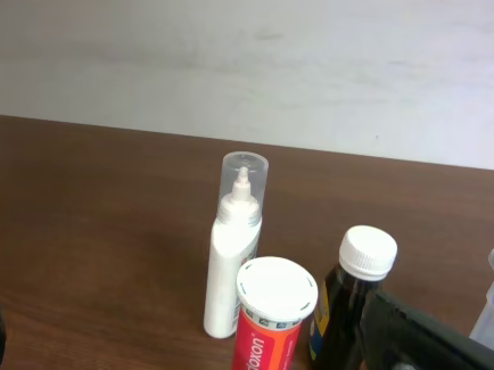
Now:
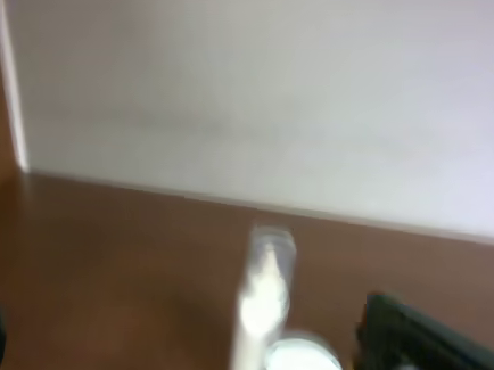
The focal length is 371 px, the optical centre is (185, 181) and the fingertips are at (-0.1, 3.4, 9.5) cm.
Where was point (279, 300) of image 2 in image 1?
[252, 220]
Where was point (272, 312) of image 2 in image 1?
[245, 234]
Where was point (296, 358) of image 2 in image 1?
[268, 272]
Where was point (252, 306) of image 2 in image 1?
[224, 230]
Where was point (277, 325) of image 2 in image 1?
[249, 244]
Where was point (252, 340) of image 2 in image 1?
[225, 264]
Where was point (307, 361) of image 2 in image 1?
[280, 275]
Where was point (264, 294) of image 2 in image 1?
[237, 216]
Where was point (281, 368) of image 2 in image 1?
[253, 283]
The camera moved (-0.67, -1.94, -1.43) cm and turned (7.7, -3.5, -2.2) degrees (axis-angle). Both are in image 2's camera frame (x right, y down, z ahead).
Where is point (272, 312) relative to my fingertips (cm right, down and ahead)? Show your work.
Match in image 1: (245, 234)
Lens distortion: small
Without the rotation = (245, 234) rotated by (-7.7, 3.5, 2.2) degrees = (268, 290)
Shift in y = 290 - 312 = -22 px
Pixels from centre = 290 - 181 = 109 px
Depth = (focal length * move down - pixels from centre * move ahead) / shift = (371 * (-1.94) - 109 * (-1.43)) / (-22) = (-719.74 - (-155.87)) / (-22) = -563.87 / (-22) = 25.6 cm
Right of the camera = (x - centre x) * depth / focal length = (272 - 185) * 25.6 / 371 = 6.0 cm
Down from the camera = (y - centre y) * depth / focal length = (312 - 181) * 25.6 / 371 = 9.0 cm
From the fingertips = (right, down, depth) - fingertips = (6.0, 9.0, 25.6) - (-0.1, 3.4, 9.5) = (6.1, 5.6, 16.1) cm
Between the fingers? no
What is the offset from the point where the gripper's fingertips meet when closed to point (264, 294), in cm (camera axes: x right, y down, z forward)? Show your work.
Match in image 1: (237, 216)
Lens distortion: small
Without the rotation = (237, 216) rotated by (-7.7, 3.5, 2.2) degrees = (259, 270)
Shift in y = 270 - 294 = -24 px
Pixels from centre = 270 - 181 = 89 px
Depth = (focal length * move down - pixels from centre * move ahead) / shift = (371 * (-1.94) - 89 * (-1.43)) / (-24) = (-719.74 - (-127.27)) / (-24) = -592.47 / (-24) = 24.7 cm
Right of the camera = (x - centre x) * depth / focal length = (264 - 185) * 24.7 / 371 = 5.3 cm
Down from the camera = (y - centre y) * depth / focal length = (294 - 181) * 24.7 / 371 = 7.5 cm
From the fingertips = (right, down, depth) - fingertips = (5.3, 7.5, 24.7) - (-0.1, 3.4, 9.5) = (5.4, 4.1, 15.2) cm
Between the fingers? no
